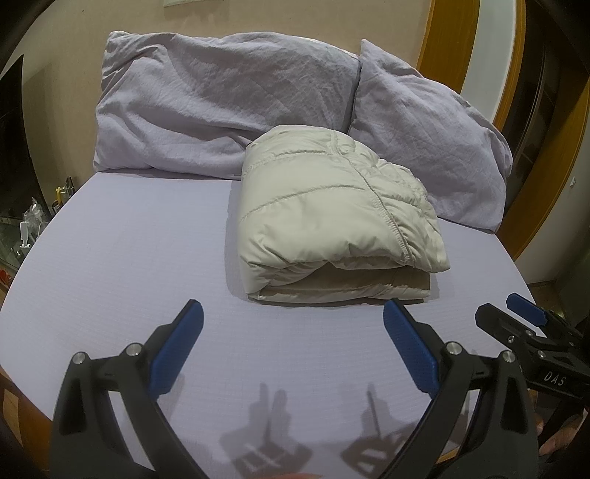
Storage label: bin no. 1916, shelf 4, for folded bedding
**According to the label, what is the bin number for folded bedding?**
1916

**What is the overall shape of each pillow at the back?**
Roughly rectangular

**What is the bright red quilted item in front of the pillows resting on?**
It's cream, not red; it rests on the bed

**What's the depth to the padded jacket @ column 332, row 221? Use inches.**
8.7 inches.

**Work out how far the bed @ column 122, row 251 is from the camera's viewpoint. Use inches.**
10.2 inches.

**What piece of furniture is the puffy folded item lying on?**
A bed

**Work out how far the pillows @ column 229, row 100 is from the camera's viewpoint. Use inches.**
14.5 inches.

